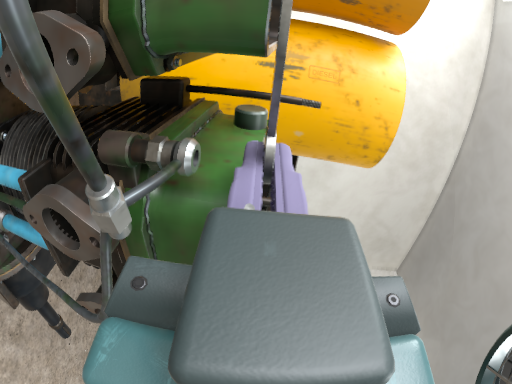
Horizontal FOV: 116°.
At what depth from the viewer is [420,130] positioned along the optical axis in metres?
2.254

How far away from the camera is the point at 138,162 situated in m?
0.132

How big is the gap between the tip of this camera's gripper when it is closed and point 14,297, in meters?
0.441

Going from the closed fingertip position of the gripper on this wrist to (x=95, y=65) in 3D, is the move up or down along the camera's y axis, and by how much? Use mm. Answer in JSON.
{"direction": "up", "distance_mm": 28}

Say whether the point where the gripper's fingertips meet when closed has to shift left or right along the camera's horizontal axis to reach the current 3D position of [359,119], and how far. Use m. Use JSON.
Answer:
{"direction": "right", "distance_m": 0.288}

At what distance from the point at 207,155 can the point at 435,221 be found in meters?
3.361

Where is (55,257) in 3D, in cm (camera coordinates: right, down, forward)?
(-18.6, 6.1, 17.8)

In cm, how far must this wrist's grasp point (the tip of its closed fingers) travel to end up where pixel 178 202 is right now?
6.6

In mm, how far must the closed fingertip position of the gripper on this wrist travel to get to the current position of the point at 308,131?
594

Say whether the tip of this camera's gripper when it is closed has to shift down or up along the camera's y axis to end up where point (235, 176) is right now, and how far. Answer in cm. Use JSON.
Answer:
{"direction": "down", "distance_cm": 1.8}

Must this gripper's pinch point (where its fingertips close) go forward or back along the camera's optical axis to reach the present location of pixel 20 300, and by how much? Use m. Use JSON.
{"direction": "forward", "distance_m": 0.118}

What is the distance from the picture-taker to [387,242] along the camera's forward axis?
3.079 metres

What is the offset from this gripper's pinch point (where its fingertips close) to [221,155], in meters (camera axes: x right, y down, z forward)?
(-0.033, -0.002, 0.022)

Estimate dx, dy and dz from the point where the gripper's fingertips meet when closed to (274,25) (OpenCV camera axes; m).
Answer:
(0.013, -0.157, 0.070)

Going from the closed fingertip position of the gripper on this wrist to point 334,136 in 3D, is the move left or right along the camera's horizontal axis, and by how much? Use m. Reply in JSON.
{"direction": "right", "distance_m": 0.226}

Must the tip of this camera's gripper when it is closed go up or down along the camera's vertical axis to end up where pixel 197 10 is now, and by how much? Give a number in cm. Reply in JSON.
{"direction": "up", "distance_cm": 5.6}

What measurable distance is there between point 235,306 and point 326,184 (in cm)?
283.3

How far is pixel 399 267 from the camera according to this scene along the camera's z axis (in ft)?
10.764

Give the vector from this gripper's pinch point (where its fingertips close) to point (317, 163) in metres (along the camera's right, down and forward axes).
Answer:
(0.648, -0.278, 2.469)

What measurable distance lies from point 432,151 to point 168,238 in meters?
3.029
